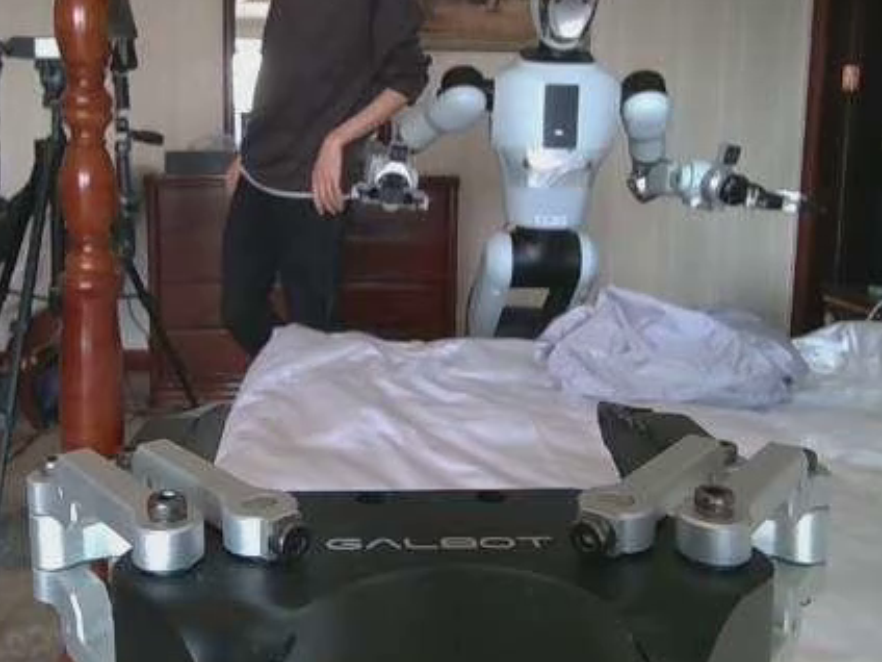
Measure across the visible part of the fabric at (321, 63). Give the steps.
True size ≈ 41.8 cm
Opposite edges: (262, 52), (425, 84)
Size in pixels = √((425 − 262)² + (84 − 52)²) = 166 px
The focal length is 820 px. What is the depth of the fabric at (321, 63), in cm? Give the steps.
Depth = focal length × true size / size in pixels = 820 × 41.8 / 166 = 206.5 cm
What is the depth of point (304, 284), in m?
2.12
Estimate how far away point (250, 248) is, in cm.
216.0
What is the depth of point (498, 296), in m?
1.99
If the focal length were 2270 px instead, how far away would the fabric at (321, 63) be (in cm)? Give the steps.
Depth = focal length × true size / size in pixels = 2270 × 41.8 / 166 = 571.6 cm
